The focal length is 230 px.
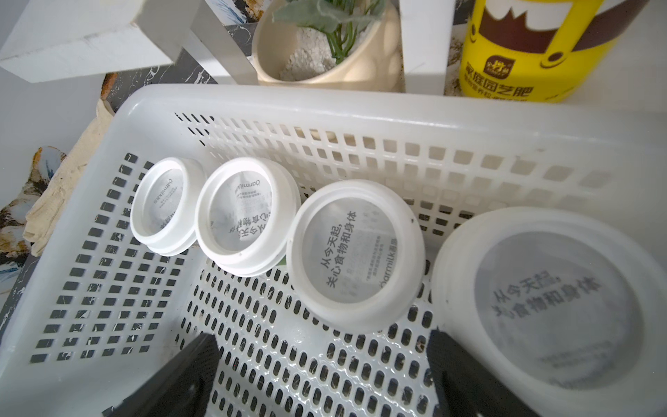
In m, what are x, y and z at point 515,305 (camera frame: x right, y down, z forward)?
(0.075, 0.034, 0.091)

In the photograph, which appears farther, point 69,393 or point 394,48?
point 69,393

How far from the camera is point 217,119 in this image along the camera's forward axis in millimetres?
163

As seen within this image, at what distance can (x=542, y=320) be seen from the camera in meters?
0.09

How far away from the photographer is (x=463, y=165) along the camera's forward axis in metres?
0.10

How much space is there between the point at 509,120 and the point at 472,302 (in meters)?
0.06

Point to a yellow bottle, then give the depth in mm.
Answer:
[534, 47], 113 mm

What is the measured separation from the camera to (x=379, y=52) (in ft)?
0.43

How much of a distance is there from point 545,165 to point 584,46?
0.07m

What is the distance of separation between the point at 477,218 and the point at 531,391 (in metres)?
0.06

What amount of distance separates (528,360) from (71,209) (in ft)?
0.97

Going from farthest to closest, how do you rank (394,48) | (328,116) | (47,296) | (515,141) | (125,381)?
(125,381) → (47,296) → (394,48) → (328,116) → (515,141)

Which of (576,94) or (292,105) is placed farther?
(576,94)

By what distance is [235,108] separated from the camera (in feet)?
0.47

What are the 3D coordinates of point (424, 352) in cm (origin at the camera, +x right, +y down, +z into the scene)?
(6.9, 8.9, 15.8)

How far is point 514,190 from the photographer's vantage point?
101 millimetres

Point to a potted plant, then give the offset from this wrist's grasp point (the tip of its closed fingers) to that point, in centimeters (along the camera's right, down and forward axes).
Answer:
(324, 54), offset (0.1, -16.2, 8.3)

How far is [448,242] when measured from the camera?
10.1 centimetres

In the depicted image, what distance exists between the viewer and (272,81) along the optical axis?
14.4 cm
